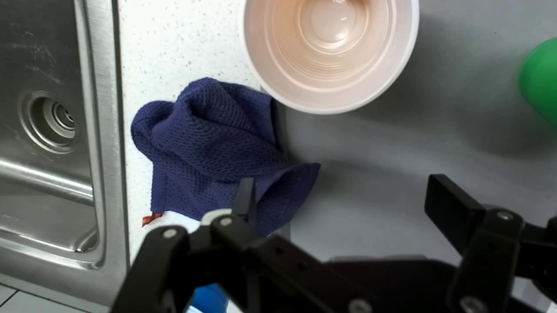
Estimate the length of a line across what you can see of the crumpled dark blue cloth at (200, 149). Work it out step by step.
Real span ≈ 18.8 cm
Edges: (132, 137), (318, 171)
Span in the image = √((318 - 132)² + (171 - 137)²) = 189 px
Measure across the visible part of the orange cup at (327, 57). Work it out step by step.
Real span ≈ 8.6 cm
Edges: (249, 57), (409, 57)
Span in the image = 409 - 249 = 160 px
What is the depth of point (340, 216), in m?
0.36
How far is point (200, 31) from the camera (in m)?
0.30
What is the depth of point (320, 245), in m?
0.38
